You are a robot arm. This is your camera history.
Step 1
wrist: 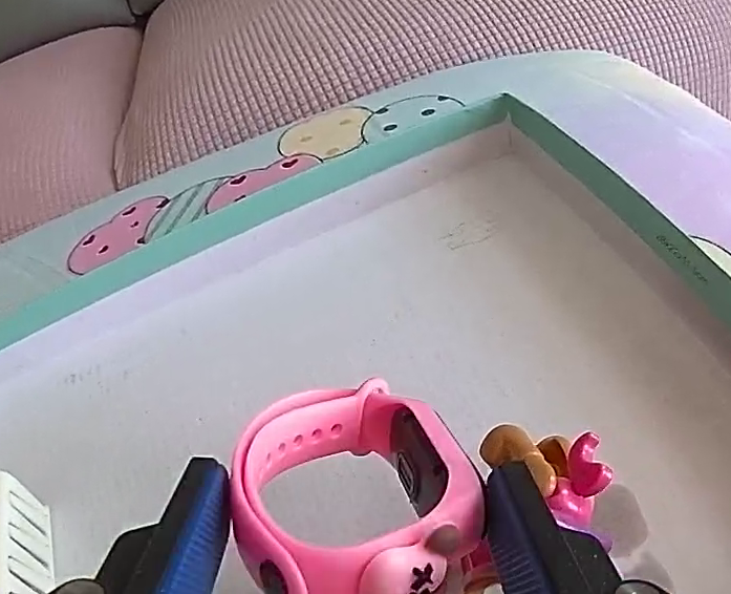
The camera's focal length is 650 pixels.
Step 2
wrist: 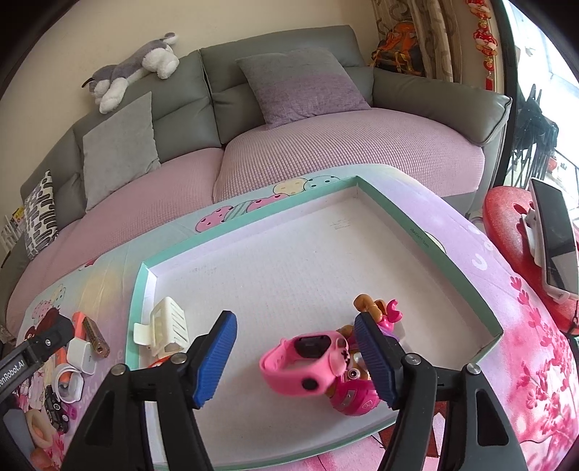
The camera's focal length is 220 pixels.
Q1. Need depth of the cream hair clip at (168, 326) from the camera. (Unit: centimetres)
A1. 15.9

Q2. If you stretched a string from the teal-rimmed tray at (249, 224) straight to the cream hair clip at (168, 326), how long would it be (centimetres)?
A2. 14.2

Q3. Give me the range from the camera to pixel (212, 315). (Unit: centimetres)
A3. 19.5

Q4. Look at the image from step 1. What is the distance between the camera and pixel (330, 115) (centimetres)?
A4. 36.7

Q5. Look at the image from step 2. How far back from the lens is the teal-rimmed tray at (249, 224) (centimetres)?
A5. 25.0

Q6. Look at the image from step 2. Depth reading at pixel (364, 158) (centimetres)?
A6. 42.1

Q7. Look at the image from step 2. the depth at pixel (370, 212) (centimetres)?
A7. 24.4

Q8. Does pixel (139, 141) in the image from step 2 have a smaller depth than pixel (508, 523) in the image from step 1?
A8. No

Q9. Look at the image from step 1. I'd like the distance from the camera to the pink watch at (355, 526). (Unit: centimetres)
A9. 18.0

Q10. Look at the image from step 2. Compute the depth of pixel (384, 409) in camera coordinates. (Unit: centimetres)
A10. 11.4

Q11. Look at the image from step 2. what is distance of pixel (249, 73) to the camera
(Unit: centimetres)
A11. 62.0

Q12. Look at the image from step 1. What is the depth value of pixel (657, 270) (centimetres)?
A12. 20.5

